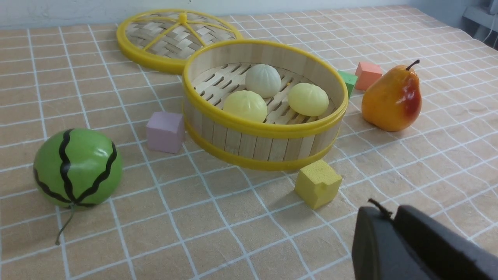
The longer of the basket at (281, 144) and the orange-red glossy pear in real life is the basket.
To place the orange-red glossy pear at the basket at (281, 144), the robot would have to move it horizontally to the left in the image.
